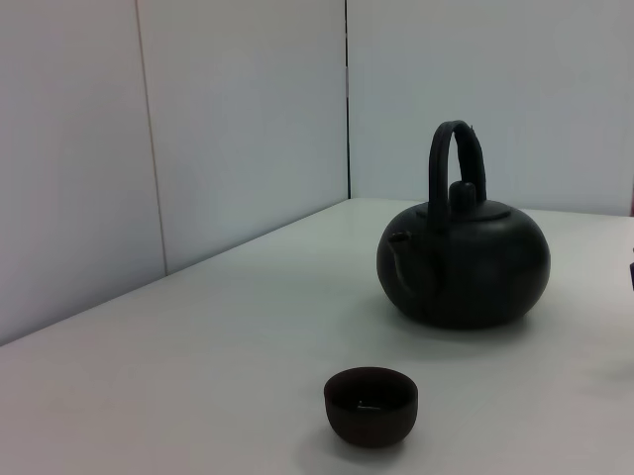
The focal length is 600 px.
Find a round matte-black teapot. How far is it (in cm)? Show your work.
Pixel: (463, 259)
Edges: (383, 286), (503, 205)
Size in the image = sqrt((503 - 383)^2 + (286 - 205)^2) = 145 px
True size: about 11.3 cm
Depth = focal length * true size / size in the image = 600 * 11.3 / 145 = 46.8 cm
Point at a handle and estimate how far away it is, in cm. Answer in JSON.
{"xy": [470, 150], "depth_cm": 49.6}
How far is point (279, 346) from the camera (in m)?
0.458
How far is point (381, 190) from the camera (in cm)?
95.6
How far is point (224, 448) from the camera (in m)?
0.338
